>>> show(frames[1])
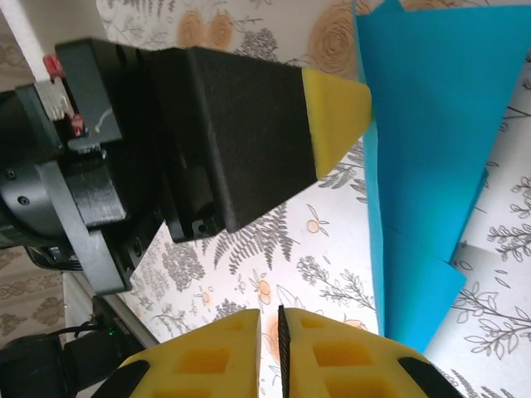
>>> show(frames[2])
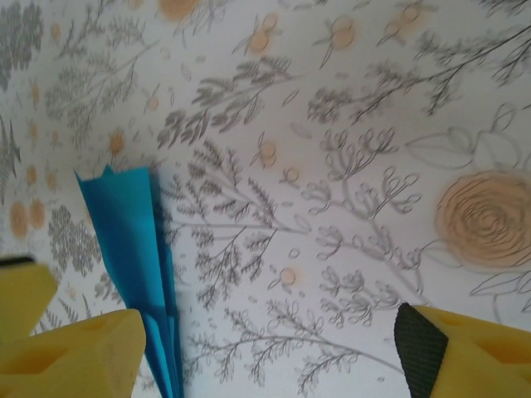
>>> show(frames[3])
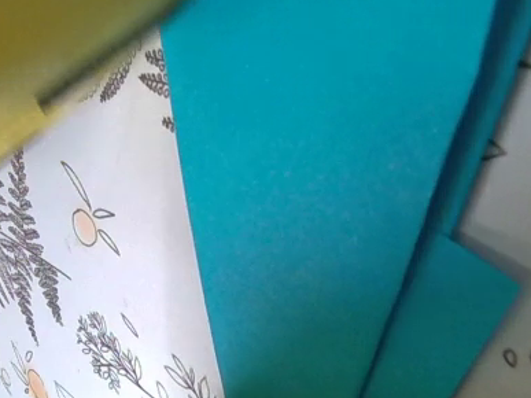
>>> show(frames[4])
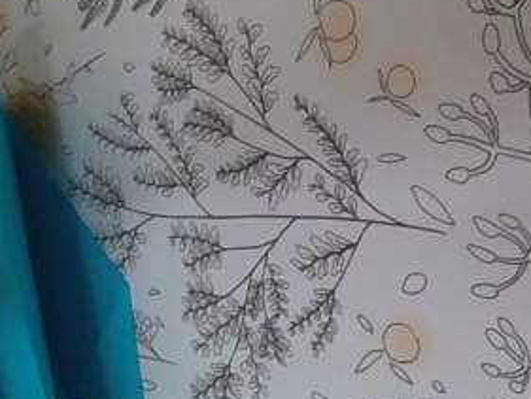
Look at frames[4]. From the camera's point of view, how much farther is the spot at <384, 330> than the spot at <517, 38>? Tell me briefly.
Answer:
Roughly 30 mm farther from the camera.
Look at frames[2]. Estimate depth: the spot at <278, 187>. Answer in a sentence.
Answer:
The spot at <278, 187> sits about 176 mm away.
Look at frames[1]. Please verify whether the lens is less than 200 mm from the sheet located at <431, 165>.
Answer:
yep
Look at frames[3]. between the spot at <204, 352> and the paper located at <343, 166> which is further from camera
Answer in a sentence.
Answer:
I think the spot at <204, 352>.
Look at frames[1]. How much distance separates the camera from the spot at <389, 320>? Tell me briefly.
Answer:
Roughly 161 mm.
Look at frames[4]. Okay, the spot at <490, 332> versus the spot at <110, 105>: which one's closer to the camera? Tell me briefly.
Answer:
Going with the spot at <490, 332>.
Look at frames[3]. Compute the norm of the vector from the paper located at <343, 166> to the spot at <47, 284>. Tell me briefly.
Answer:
Somewhere around 89 mm.
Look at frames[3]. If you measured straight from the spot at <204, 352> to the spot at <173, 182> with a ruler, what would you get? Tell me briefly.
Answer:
Straight line: 29 mm.
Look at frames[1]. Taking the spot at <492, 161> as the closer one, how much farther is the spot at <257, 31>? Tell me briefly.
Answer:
Roughly 81 mm farther from the camera.
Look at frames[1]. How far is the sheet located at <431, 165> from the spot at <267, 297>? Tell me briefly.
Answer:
Close to 145 mm.
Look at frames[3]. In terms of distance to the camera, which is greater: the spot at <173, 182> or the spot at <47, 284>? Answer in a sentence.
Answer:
That's the spot at <47, 284>.
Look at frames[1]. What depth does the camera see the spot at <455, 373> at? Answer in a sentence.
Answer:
The spot at <455, 373> sits about 149 mm away.
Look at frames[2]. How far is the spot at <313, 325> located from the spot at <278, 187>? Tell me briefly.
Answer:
About 75 mm apart.
